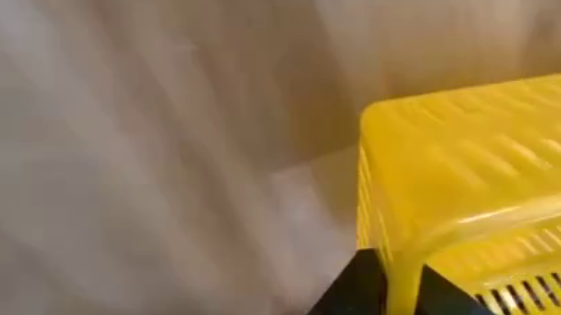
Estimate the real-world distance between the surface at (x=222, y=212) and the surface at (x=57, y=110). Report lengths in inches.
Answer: 2.4in
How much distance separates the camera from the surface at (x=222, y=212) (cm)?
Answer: 16.8cm
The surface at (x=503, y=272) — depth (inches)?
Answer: 6.6in
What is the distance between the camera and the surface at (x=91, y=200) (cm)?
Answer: 15.7cm
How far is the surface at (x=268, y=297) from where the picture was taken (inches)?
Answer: 7.8in
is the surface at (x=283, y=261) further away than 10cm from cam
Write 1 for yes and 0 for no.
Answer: 1
